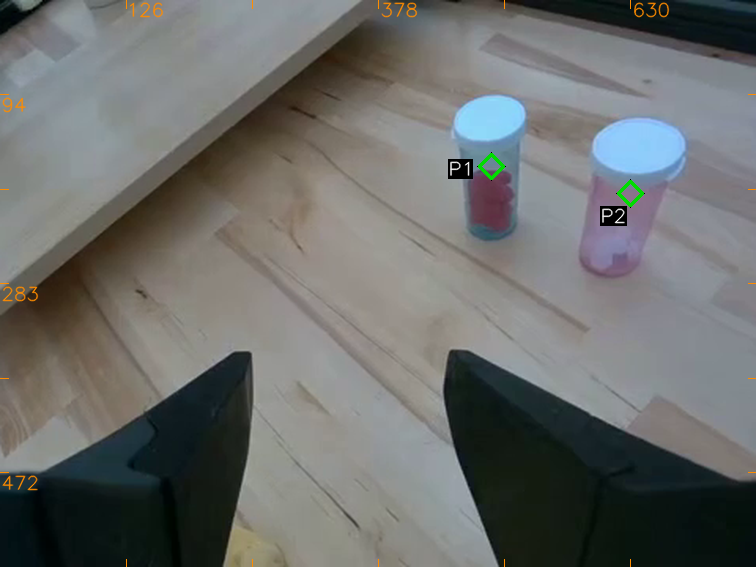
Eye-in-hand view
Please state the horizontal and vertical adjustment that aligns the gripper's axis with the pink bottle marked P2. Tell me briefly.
About 100 mm to the right and 24 mm up.
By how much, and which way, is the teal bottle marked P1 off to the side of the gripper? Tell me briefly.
My estimate is 63 mm to the right.
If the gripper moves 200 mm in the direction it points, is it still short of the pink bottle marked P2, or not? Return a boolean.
False
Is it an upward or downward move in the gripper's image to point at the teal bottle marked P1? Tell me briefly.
Shift up.
